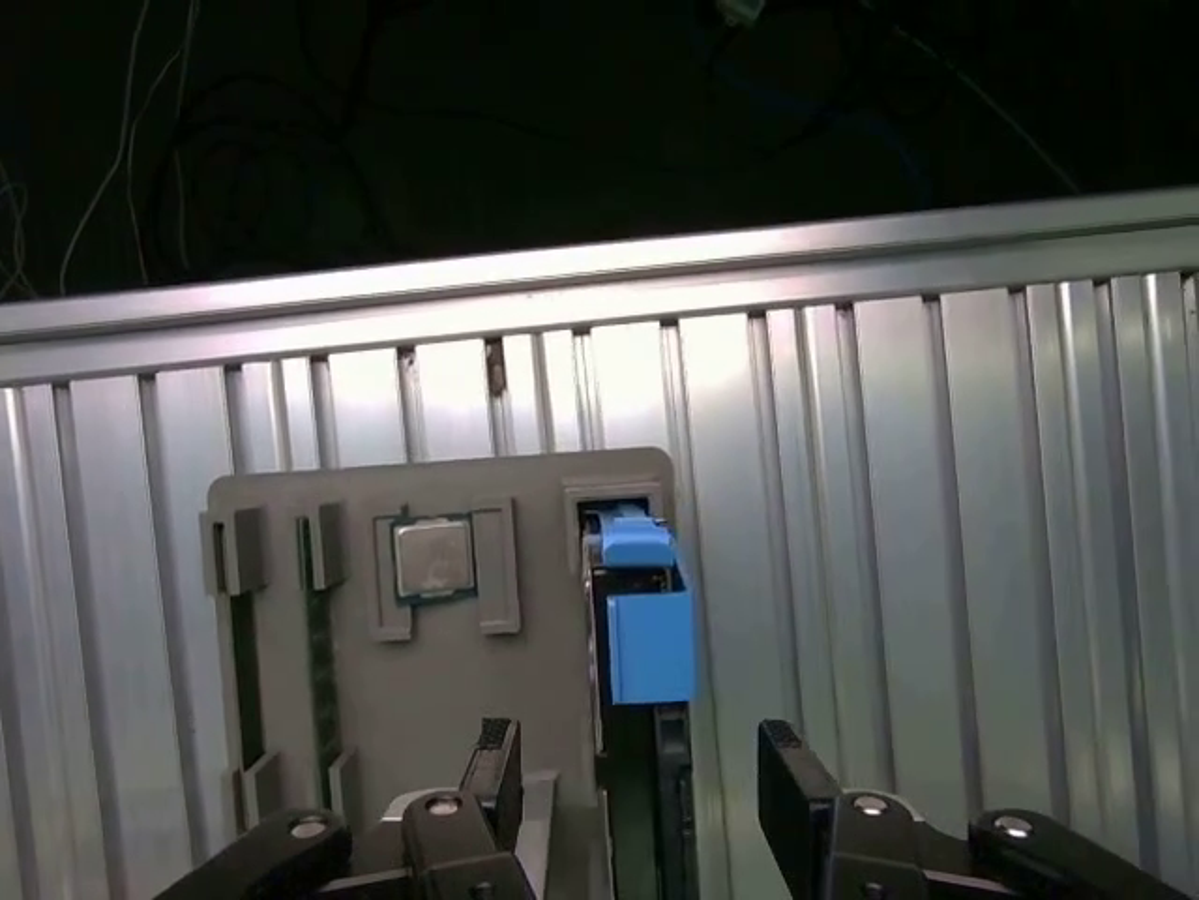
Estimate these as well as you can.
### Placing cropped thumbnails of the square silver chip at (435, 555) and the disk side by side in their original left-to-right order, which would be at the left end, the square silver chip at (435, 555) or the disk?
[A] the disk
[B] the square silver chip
B

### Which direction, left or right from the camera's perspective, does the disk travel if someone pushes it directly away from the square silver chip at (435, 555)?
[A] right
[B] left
A

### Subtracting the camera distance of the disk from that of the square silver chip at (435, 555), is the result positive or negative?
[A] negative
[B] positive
B

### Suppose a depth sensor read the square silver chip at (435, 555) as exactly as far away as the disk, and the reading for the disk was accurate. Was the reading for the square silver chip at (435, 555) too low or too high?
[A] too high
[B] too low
B

